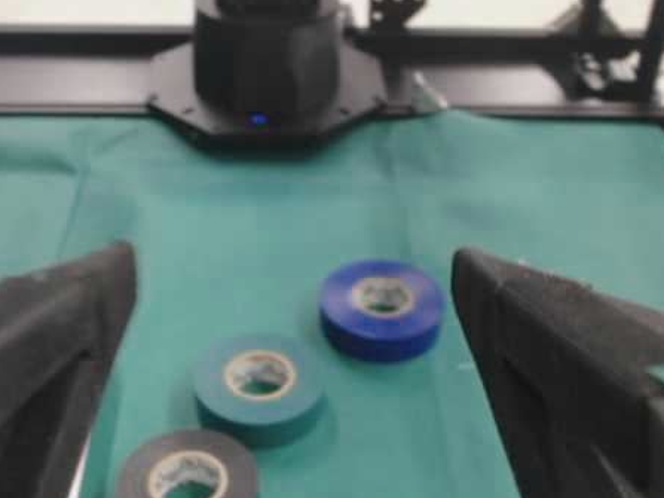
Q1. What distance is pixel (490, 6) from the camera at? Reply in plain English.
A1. Maybe 2892 mm.

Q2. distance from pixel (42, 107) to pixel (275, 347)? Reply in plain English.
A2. It's about 376 mm.

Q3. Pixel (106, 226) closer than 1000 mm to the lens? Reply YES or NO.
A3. YES.

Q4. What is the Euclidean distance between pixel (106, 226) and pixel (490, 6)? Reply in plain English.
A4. approx 2435 mm

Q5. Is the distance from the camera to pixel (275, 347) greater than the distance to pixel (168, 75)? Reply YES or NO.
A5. NO.

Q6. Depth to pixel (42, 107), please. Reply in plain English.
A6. About 789 mm.

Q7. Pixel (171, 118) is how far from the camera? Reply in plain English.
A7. I'd estimate 765 mm.

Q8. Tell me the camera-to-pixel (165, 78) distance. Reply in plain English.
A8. It's 811 mm away.

